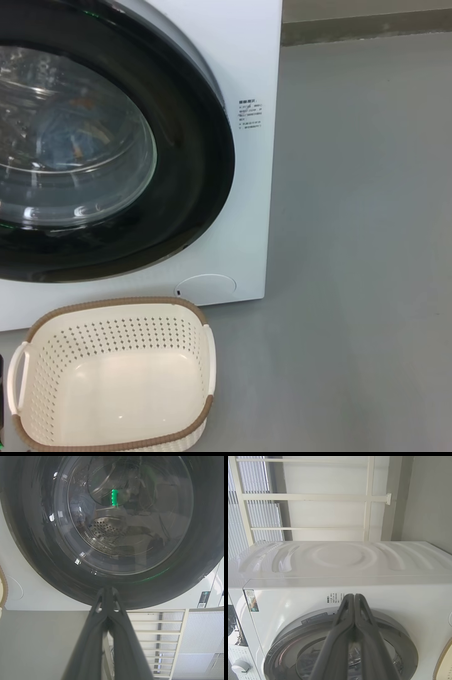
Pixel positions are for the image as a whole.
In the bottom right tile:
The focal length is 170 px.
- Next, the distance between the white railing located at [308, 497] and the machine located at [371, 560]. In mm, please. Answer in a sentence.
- It comes to 707 millimetres.
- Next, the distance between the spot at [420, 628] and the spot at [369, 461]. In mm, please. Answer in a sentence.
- It comes to 938 millimetres.
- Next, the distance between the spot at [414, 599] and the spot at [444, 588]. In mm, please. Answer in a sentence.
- It comes to 81 millimetres.
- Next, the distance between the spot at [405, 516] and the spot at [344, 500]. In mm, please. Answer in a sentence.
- It comes to 389 millimetres.
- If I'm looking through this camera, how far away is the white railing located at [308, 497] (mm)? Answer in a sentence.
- I'd estimate 1047 millimetres.
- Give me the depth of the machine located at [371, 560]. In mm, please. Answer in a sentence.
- That's 549 millimetres.
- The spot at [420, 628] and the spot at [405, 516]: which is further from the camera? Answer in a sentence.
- The spot at [405, 516] is further away.
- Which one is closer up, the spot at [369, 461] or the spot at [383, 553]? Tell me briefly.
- The spot at [383, 553].
